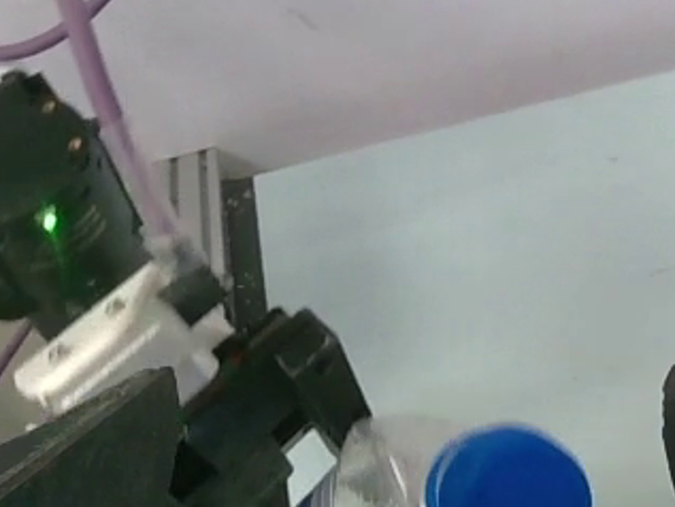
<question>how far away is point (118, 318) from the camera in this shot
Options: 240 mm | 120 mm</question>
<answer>240 mm</answer>
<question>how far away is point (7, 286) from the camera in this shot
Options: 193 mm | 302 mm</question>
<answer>302 mm</answer>
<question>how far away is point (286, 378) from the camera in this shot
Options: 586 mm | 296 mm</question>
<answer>296 mm</answer>
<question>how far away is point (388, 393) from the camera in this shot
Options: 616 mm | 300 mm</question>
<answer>616 mm</answer>
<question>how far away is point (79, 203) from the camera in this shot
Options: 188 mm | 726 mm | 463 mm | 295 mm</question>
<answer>295 mm</answer>
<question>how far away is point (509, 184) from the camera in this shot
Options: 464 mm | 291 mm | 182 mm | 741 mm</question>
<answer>741 mm</answer>
